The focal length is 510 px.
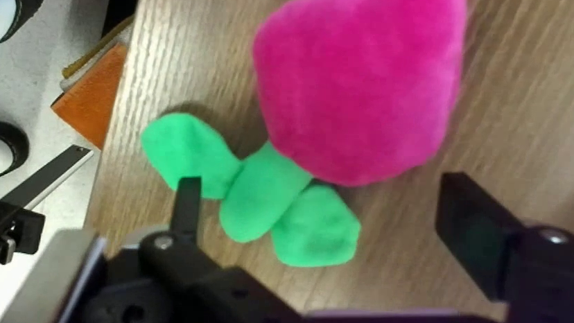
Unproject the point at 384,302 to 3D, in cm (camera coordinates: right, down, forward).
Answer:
(3.7, 5.4, 20.2)

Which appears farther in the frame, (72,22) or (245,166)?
(72,22)

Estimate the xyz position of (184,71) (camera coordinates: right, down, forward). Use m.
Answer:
(-0.035, -0.031, 0.169)

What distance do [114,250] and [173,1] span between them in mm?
97

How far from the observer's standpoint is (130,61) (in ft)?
0.550

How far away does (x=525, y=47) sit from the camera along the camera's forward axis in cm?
17.0

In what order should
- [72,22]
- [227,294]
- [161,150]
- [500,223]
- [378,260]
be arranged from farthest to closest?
[72,22] > [378,260] > [161,150] > [500,223] > [227,294]

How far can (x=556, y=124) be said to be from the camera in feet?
0.588

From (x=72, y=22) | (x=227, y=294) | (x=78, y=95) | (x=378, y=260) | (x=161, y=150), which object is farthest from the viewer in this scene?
(x=72, y=22)

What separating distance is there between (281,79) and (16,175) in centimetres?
86.6

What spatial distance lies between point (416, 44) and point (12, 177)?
901mm

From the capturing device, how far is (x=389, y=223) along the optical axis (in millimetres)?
191

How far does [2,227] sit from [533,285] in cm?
23.6

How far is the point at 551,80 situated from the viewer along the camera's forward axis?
17.4 cm

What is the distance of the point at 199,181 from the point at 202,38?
49 mm

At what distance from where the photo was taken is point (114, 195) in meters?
0.184

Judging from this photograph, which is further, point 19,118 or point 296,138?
point 19,118

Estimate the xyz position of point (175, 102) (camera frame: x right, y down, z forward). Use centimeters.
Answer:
(-3.9, -2.0, 17.3)

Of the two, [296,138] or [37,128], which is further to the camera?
[37,128]

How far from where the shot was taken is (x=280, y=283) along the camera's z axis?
7.83 inches

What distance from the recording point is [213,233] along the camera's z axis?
19.1 cm

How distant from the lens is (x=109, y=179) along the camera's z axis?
0.182m
